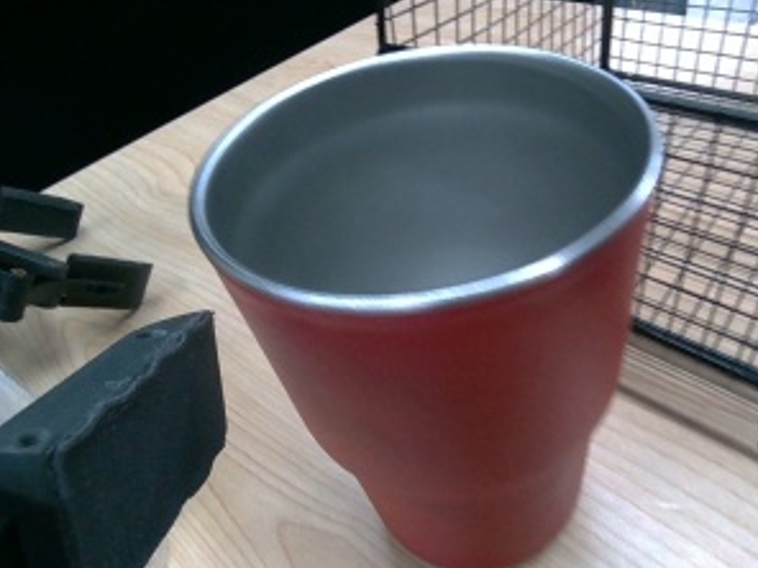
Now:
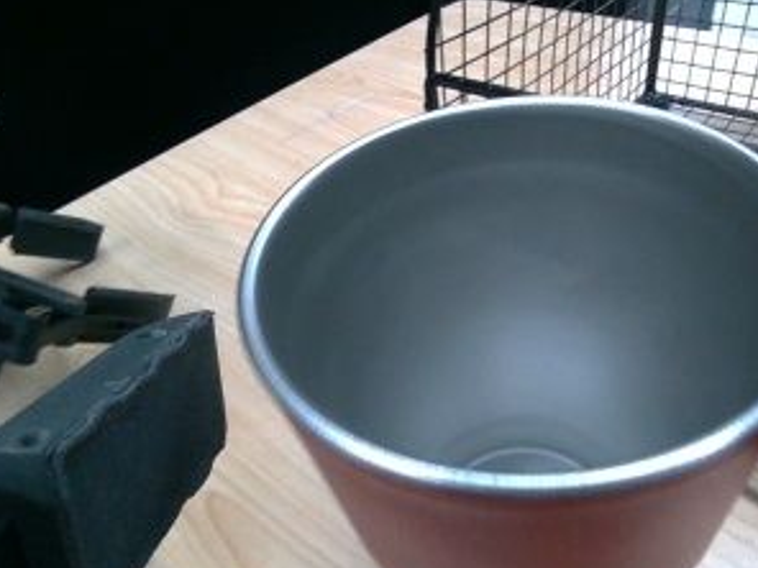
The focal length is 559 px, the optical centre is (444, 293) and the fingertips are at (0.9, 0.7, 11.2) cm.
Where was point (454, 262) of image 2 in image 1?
[389, 195]
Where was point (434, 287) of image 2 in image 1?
[372, 218]
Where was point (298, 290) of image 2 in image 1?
[246, 210]
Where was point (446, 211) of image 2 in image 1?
[380, 148]
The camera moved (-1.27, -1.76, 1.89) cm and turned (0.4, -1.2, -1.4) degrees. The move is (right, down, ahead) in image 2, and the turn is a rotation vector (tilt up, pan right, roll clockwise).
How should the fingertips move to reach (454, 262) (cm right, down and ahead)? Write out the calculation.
Match in image 1: (389, 195)
Lens distortion: small
Without the rotation = (389, 195) rotated by (-0.4, 1.2, 1.4) degrees = (403, 198)
Shift in y = 198 - 262 = -64 px
Pixels from centre = 198 - 293 = -95 px
Depth = (focal length * move down - pixels from centre * move ahead) / shift = (559 * (-1.76) - (-95) * 1.89) / (-64) = (-983.84 - (-179.55)) / (-64) = -804.29 / (-64) = 12.6 cm
Right of the camera = (x - centre x) * depth / focal length = (454 - 444) * 12.6 / 559 = 0.2 cm
Down from the camera = (y - centre y) * depth / focal length = (262 - 293) * 12.6 / 559 = -0.7 cm
From the fingertips = (right, down, depth) - fingertips = (0.2, -0.7, 12.6) - (0.9, 0.7, 11.2) = (-0.7, -1.4, 1.4) cm
Between the fingers? no
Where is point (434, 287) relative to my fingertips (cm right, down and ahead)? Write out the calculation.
Match in image 1: (372, 218)
Lens distortion: small
Without the rotation = (372, 218) rotated by (-0.4, 1.2, 1.4) degrees = (386, 221)
Shift in y = 221 - 287 = -66 px
Pixels from centre = 221 - 293 = -72 px
Depth = (focal length * move down - pixels from centre * move ahead) / shift = (559 * (-1.76) - (-72) * 1.89) / (-66) = (-983.84 - (-136.08)) / (-66) = -847.76 / (-66) = 12.8 cm
Right of the camera = (x - centre x) * depth / focal length = (434 - 444) * 12.8 / 559 = -0.2 cm
Down from the camera = (y - centre y) * depth / focal length = (287 - 293) * 12.8 / 559 = -0.1 cm
From the fingertips = (right, down, depth) - fingertips = (-0.2, -0.1, 12.8) - (0.9, 0.7, 11.2) = (-1.1, -0.8, 1.6) cm
Between the fingers? no
